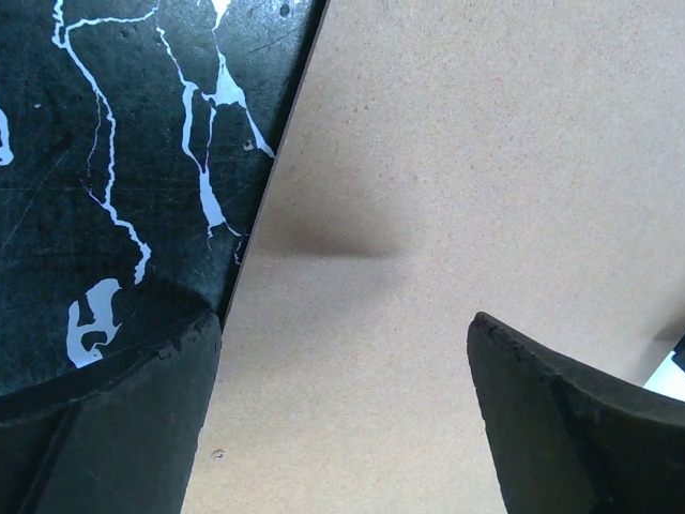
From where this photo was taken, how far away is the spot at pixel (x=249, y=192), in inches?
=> 5 in.
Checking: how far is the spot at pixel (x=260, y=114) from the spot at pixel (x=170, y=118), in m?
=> 0.02 m.
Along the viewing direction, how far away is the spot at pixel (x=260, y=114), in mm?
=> 121 mm.
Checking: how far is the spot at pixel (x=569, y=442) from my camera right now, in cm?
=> 8 cm.
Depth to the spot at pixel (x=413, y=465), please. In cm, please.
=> 25 cm.
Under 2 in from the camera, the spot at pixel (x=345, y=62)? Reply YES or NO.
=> NO.
